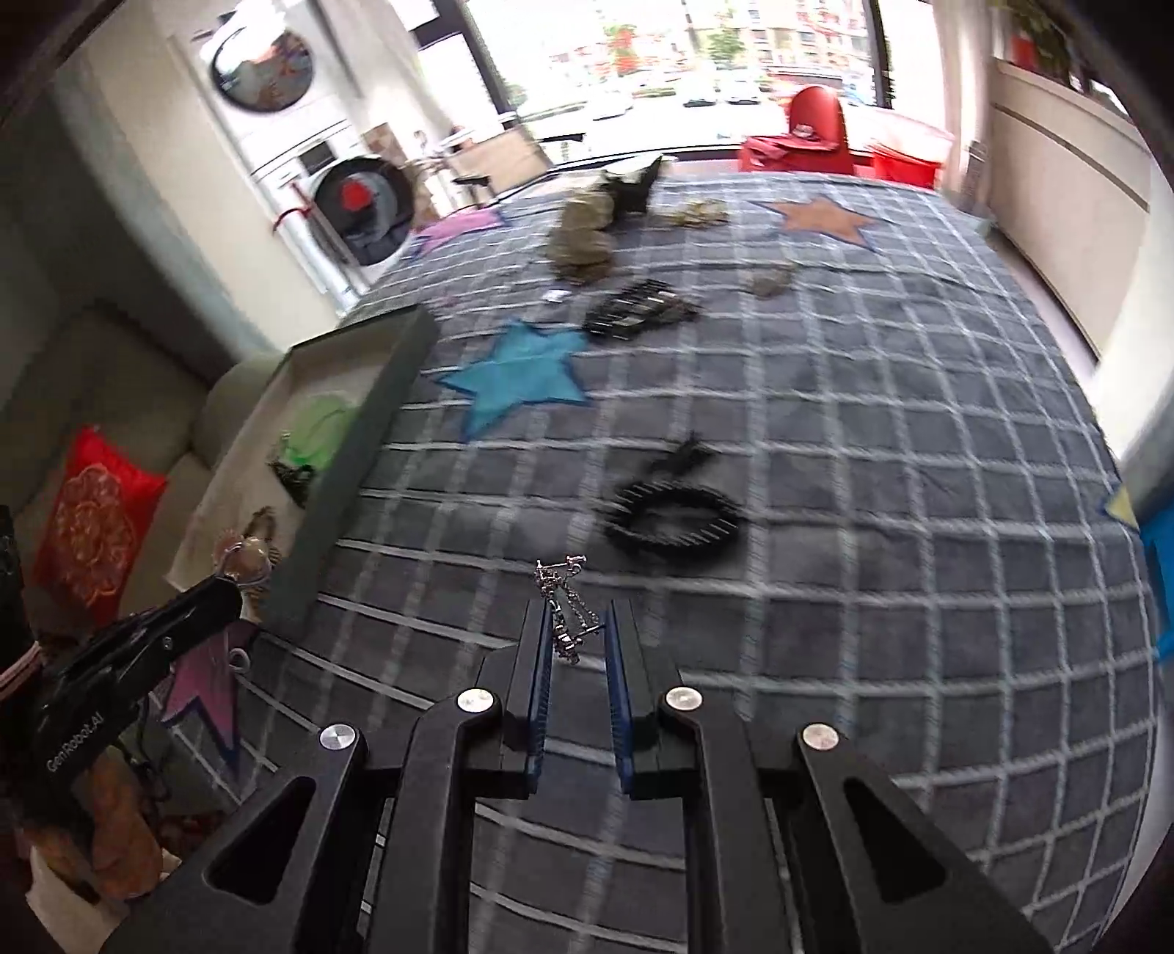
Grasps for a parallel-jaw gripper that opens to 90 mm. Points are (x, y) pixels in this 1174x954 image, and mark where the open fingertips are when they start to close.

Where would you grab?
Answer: [[652, 573], [690, 471]]

